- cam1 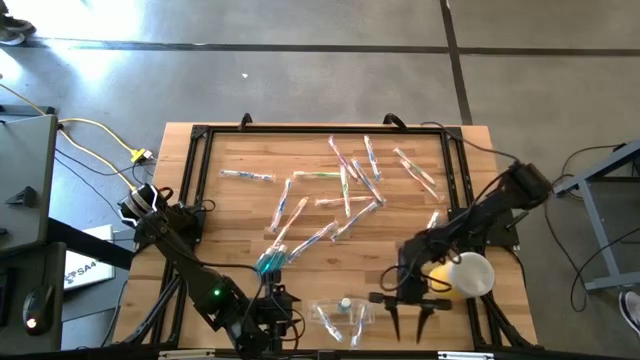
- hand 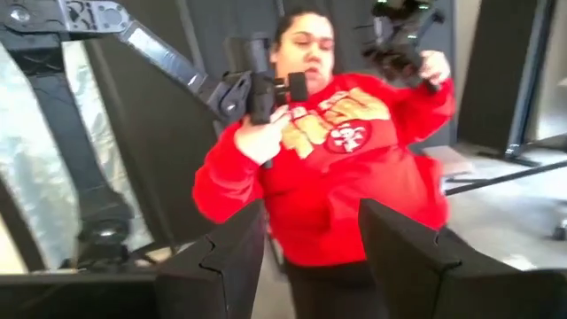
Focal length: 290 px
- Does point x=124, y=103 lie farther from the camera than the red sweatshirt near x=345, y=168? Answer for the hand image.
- Yes.
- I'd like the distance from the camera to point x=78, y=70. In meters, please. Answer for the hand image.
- 1.69 m.
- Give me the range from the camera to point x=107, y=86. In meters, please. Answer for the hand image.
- 1.71 m.
